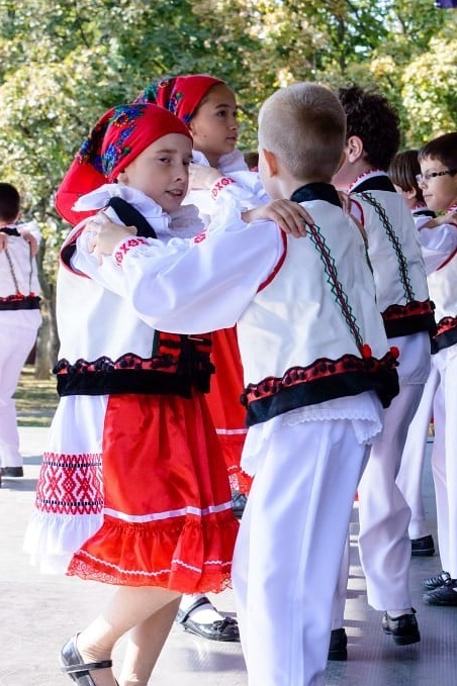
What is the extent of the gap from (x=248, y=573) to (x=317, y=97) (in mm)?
1131

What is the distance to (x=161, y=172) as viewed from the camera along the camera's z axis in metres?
3.46

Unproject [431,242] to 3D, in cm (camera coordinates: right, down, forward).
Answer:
(76, -38, 485)

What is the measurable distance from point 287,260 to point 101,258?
0.47 meters

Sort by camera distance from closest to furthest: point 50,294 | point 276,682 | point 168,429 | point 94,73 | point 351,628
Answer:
point 276,682 → point 168,429 → point 351,628 → point 94,73 → point 50,294

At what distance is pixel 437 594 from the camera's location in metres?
4.91

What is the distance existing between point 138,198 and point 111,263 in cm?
42

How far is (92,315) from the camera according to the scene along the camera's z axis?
3.45 metres

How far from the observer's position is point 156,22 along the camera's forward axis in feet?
54.0

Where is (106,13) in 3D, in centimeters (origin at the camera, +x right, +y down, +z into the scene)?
(-148, -401, 1590)

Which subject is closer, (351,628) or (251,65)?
(351,628)

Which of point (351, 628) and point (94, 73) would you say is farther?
point (94, 73)

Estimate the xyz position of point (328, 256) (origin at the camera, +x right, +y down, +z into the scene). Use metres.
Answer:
(0.23, -0.20, 2.93)

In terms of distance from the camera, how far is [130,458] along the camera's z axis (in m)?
3.37

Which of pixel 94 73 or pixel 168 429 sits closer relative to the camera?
pixel 168 429

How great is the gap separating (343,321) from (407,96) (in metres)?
13.4

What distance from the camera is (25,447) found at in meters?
9.78

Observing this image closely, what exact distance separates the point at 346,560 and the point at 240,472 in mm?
962

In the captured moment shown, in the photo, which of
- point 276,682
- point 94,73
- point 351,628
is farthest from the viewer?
point 94,73

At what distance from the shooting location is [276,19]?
15795 millimetres

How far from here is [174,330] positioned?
2965 millimetres

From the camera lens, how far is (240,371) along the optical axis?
524 cm

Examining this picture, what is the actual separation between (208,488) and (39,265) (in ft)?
52.7
